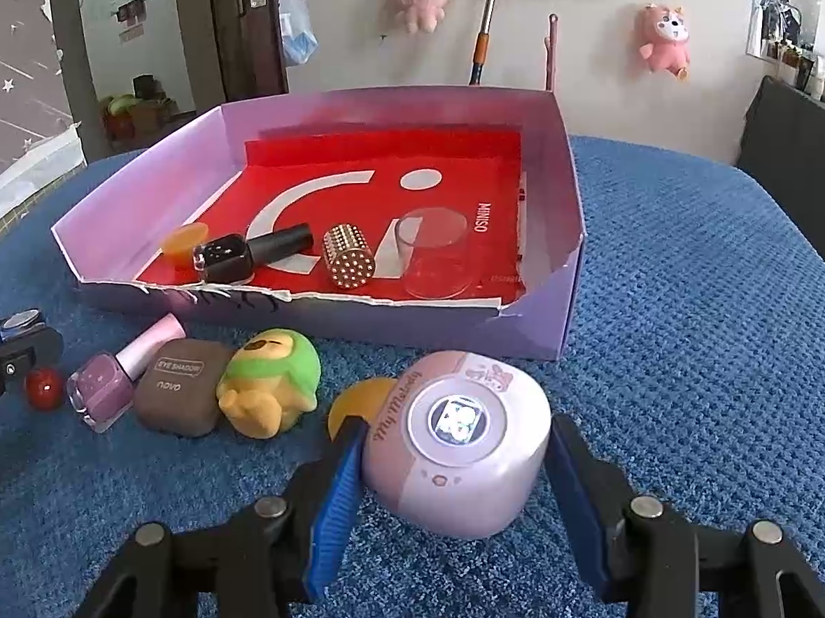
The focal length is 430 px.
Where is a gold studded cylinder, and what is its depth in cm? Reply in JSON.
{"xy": [348, 259], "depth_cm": 22.4}
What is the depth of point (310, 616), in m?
0.113
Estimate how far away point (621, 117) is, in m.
1.275
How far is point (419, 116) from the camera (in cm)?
33.3
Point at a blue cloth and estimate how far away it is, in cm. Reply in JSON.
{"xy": [721, 366], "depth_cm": 18.9}
